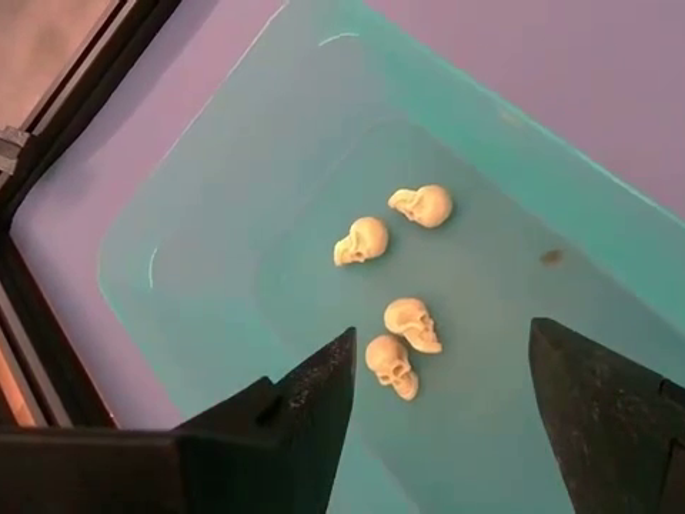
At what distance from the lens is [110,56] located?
28.2cm

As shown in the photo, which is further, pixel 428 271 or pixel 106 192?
pixel 106 192

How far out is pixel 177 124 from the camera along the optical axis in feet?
0.859

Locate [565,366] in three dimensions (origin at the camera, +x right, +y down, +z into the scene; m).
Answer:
(0.041, 0.020, 0.081)

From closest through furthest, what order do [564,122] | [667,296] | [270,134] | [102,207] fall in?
[667,296]
[564,122]
[270,134]
[102,207]

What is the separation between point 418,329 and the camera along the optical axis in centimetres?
16.5

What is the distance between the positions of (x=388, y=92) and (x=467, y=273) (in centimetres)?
8.9

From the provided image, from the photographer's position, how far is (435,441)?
6.60 inches

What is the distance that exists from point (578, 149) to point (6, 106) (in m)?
2.245

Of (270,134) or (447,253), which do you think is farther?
(270,134)

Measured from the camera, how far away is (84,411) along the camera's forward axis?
241 mm

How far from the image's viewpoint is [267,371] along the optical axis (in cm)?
20.6

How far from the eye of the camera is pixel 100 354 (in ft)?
0.840

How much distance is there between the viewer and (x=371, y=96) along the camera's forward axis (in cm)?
20.8

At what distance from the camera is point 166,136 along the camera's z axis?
26.4 centimetres

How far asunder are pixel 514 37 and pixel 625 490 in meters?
0.174

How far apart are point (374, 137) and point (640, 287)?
0.395 feet

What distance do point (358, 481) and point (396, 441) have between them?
0.072ft

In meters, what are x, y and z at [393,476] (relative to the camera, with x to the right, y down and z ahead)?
(0.019, 0.083, 0.173)

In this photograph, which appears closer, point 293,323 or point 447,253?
point 447,253

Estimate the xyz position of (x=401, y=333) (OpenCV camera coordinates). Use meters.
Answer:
(0.022, 0.028, 0.169)

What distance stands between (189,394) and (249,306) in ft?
0.170

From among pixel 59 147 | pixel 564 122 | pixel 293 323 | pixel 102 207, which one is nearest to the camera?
pixel 564 122
